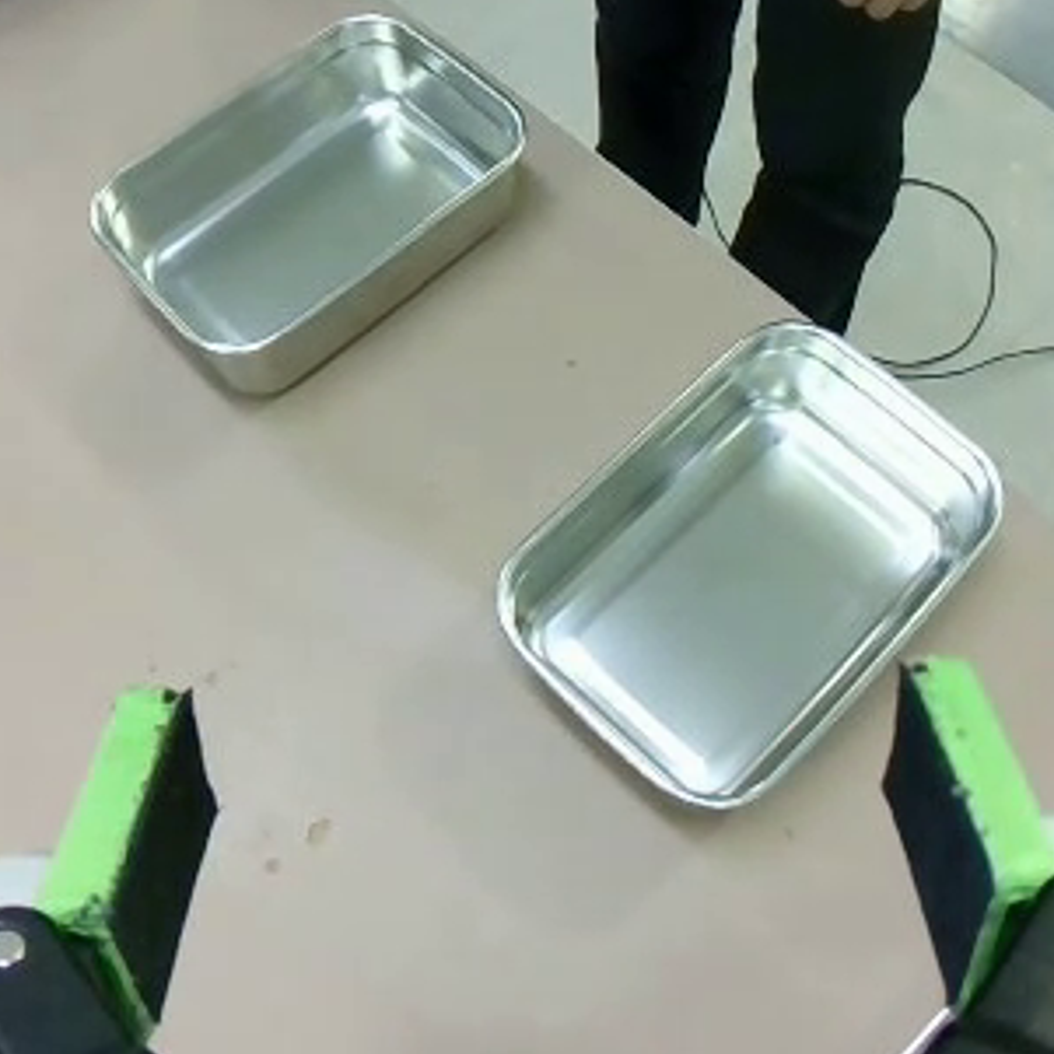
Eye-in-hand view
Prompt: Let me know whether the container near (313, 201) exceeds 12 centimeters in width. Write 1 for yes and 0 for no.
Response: 1

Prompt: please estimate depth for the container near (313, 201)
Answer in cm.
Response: Approx. 62.0 centimeters

